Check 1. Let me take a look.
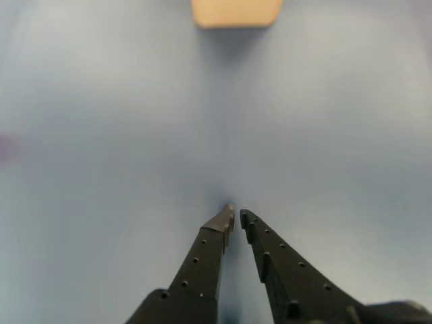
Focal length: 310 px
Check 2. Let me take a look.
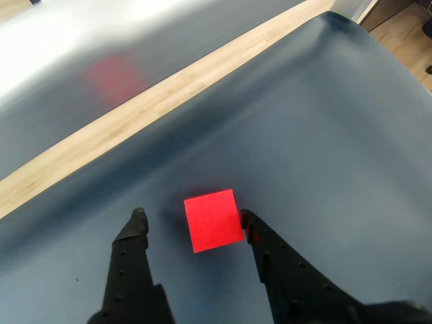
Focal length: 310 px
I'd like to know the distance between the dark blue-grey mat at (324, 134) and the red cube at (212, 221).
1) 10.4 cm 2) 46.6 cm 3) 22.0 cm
1
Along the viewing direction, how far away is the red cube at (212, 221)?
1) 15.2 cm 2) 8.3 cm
1
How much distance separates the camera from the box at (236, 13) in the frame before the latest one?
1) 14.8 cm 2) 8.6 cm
1
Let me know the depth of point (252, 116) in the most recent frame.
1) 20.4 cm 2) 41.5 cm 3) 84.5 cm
1
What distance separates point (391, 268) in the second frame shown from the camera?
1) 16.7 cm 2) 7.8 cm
1
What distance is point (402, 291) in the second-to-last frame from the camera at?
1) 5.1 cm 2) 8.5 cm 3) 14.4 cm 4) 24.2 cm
3
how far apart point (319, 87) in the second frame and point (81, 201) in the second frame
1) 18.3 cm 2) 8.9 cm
1
